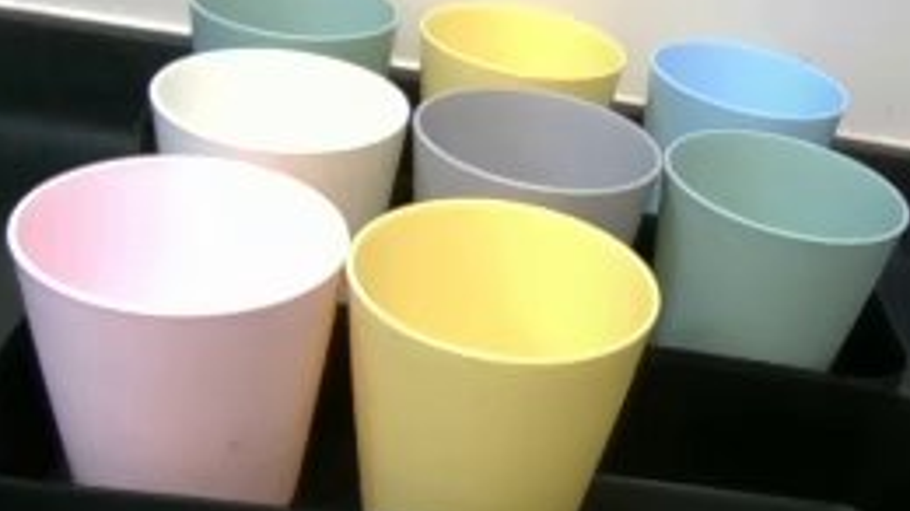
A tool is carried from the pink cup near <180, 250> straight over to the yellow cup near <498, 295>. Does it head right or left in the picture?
right
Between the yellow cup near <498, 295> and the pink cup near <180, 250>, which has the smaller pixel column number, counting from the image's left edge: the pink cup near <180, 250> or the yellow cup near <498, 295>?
the pink cup
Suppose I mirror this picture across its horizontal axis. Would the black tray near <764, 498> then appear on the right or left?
right
